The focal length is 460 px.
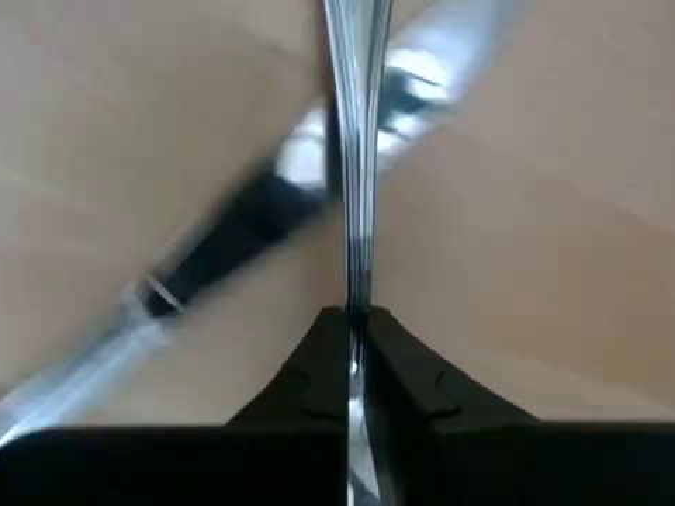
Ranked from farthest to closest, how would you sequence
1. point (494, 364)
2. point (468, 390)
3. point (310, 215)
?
point (494, 364)
point (310, 215)
point (468, 390)

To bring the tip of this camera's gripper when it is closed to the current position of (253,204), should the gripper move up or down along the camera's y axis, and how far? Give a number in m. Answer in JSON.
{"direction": "up", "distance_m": 0.029}

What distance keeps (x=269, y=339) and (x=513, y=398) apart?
0.079 m

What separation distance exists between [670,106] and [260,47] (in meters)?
0.112

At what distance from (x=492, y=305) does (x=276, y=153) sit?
0.074 metres

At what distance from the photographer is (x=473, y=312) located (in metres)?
0.132

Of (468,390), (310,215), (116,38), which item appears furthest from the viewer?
(310,215)

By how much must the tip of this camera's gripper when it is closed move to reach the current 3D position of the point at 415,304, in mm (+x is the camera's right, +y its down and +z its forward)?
(17, -4, 17)

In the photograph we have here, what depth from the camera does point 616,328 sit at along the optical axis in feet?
0.479

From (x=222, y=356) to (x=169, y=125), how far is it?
58 millimetres

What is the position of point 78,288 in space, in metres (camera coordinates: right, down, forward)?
(-0.061, 0.008, 0.104)

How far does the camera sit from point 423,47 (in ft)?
0.358

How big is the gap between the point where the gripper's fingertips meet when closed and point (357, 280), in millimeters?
14

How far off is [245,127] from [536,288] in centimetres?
9.3

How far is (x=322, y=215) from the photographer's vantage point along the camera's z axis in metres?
0.114

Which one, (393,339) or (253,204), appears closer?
(393,339)

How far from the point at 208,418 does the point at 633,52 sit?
5.80 inches

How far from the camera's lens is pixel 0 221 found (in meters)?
0.096

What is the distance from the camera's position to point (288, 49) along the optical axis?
102 millimetres

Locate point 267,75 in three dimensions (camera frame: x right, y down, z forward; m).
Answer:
(-0.016, -0.040, 0.102)

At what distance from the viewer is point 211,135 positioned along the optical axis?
0.102 metres

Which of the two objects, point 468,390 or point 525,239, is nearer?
point 468,390

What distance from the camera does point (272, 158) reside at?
10.7 centimetres

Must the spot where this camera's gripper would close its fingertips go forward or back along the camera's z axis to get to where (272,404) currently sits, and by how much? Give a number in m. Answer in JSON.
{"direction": "back", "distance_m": 0.048}

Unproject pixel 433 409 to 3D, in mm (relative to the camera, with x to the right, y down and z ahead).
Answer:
(13, 21, 61)

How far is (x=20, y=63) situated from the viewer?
8.9 centimetres

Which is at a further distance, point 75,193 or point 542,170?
point 542,170
